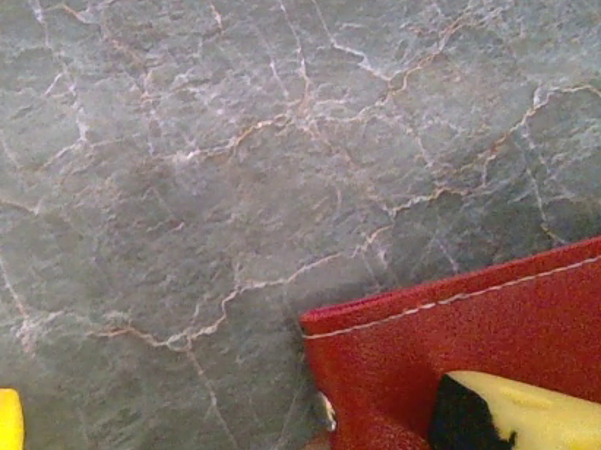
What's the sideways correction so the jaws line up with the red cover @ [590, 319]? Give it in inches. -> 2.4 in right or so.
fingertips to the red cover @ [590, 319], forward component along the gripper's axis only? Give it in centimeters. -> Roughly 0.9 cm.
